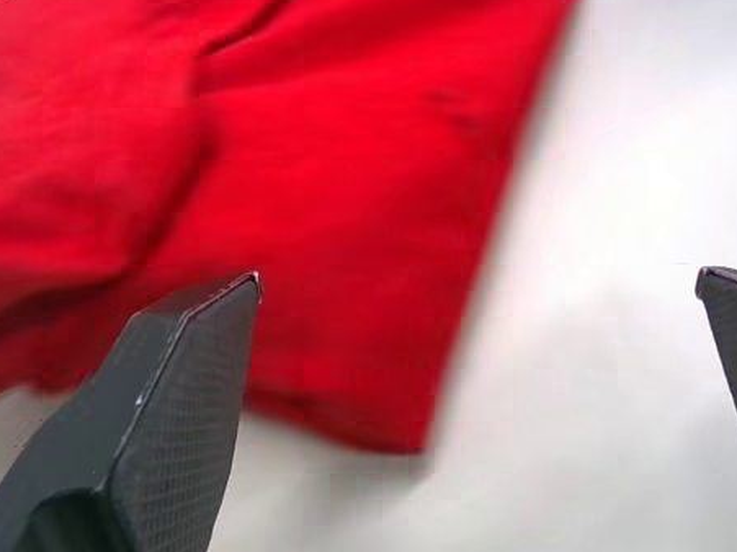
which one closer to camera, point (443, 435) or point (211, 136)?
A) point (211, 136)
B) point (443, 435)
B) point (443, 435)

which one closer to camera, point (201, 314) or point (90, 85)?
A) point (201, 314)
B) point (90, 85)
A) point (201, 314)

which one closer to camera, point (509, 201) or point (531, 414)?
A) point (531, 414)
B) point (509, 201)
A) point (531, 414)

